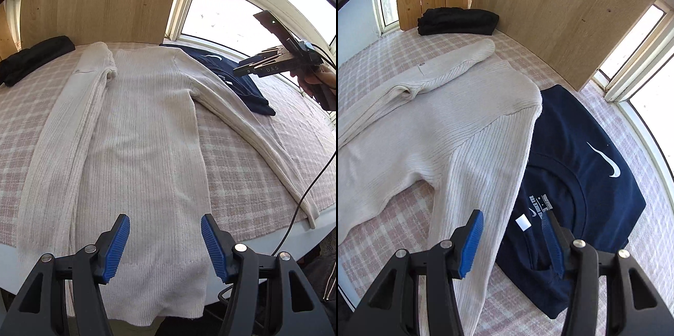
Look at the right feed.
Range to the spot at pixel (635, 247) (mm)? Around 200 millimetres.
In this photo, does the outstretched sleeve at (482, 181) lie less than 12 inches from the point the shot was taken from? Yep.
